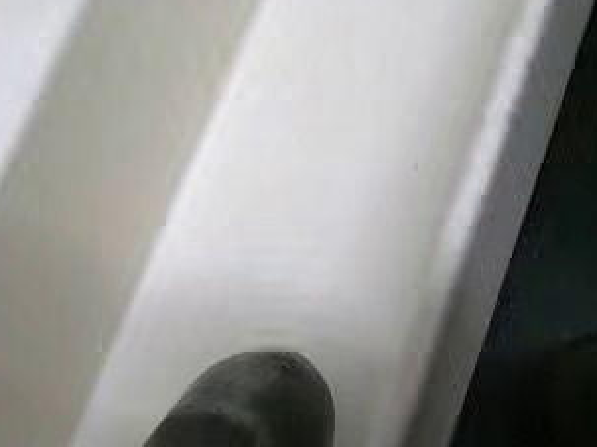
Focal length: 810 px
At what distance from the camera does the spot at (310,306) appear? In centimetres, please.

12.3 cm

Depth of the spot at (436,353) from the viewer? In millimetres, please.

89 mm

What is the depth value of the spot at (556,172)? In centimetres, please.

11.1 cm

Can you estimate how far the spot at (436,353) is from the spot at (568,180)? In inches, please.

1.4 in

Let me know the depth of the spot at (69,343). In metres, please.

0.131 m

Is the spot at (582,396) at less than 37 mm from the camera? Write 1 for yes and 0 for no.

0

